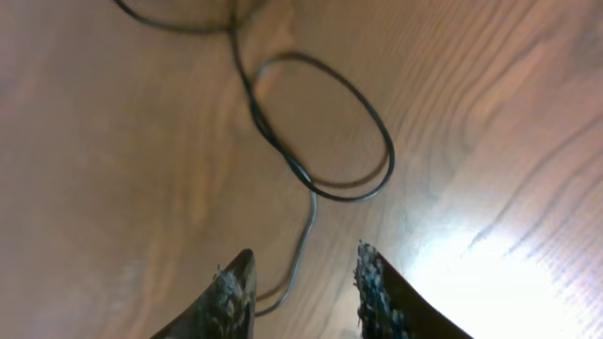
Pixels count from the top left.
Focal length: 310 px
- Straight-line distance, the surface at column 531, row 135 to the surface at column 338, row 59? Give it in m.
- Roughly 0.171 m.
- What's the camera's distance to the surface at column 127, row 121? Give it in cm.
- The camera is 31.4 cm from the surface at column 127, row 121.
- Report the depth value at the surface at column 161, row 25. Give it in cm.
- Roughly 29.2 cm.
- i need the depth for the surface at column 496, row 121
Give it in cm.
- It's about 25.1 cm away.
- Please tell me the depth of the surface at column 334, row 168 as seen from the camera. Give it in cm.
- The surface at column 334, row 168 sits about 28.2 cm away.
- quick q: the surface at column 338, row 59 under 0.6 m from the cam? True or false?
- true
